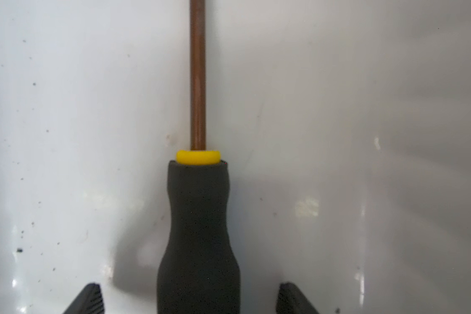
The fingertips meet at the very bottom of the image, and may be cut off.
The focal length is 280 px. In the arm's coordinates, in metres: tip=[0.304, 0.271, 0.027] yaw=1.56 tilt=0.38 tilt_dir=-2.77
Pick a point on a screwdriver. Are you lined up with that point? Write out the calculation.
Screwdriver: pixel (197, 275)
Spot straight below the gripper: (194, 299)
Error right in the picture ≈ 0.002 m
Error up in the picture ≈ 0.015 m
Picture right, in the arm's axes = (cos(yaw), sin(yaw)) = (cos(1.56), sin(1.56)) = (0.011, 1.000)
Picture up, in the arm's axes = (-sin(yaw), cos(yaw)) = (-1.000, 0.011)
Move = error right * picture right + error up * picture up = 0.002 * (0.011, 1.000) + 0.015 * (-1.000, 0.011) = (-0.015, 0.002) m
Goal = tip + move = (0.304, 0.271) + (-0.015, 0.002) = (0.289, 0.273) m
Distance to move = sqrt((-0.015)^2 + 0.002^2) = 0.015 m
Lined up (within 0.02 m)? 0.015 < 0.02, so yes
